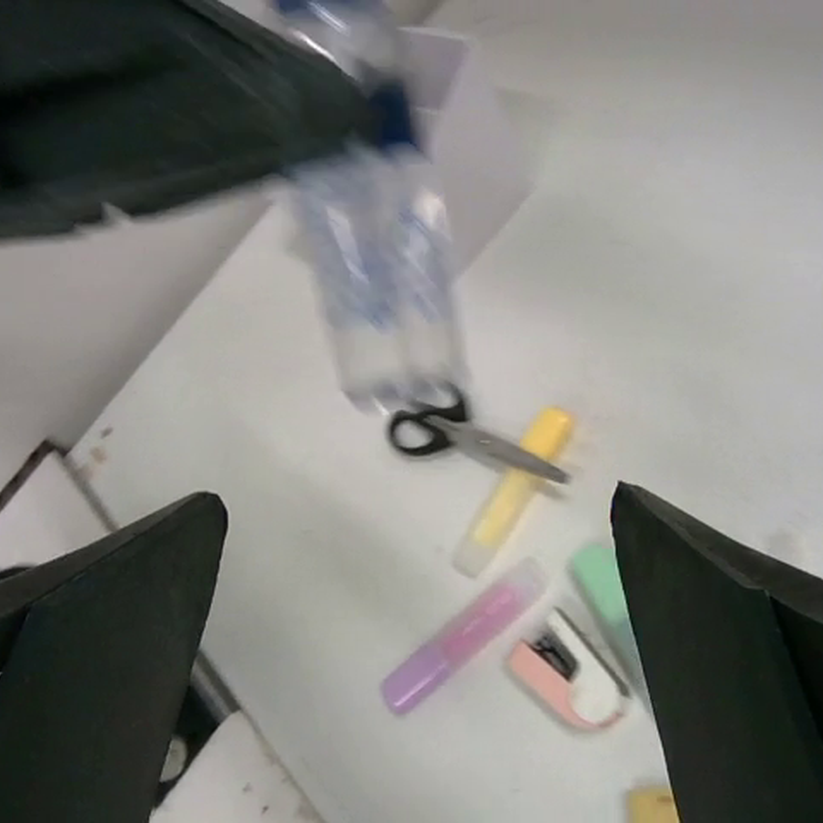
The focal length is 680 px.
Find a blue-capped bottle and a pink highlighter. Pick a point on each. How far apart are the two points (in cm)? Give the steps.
Blue-capped bottle: at (371, 201), depth ≈ 14.6 cm
Pink highlighter: at (518, 587), depth ≈ 40.8 cm
Gap in the image plane ≈ 16.2 cm
Depth gap = 40.8 − 14.6 = 26.2 cm
Distance = √(gap in the image plane² + depth gap²) = √(16.2² + 26.2²) = 30.8 cm
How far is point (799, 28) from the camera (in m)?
0.511
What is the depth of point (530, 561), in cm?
41.5
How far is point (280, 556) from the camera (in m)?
0.506
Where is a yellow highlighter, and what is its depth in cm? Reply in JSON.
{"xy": [546, 438], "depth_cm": 43.3}
